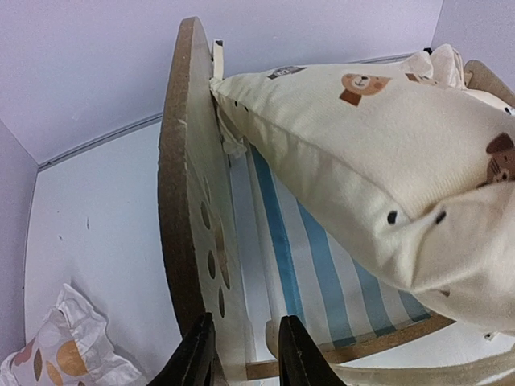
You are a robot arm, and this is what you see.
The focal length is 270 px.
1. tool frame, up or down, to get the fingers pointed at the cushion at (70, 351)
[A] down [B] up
A
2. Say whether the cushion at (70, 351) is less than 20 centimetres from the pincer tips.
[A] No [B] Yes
A
